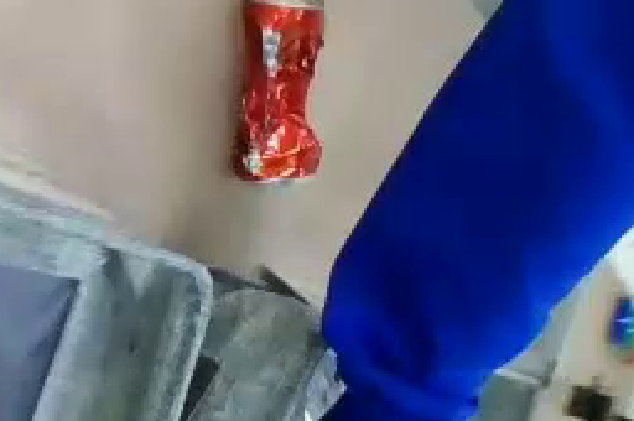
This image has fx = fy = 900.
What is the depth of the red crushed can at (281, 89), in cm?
58.8
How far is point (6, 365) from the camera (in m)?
0.479
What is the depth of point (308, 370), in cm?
53.8
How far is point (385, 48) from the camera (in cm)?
71.4
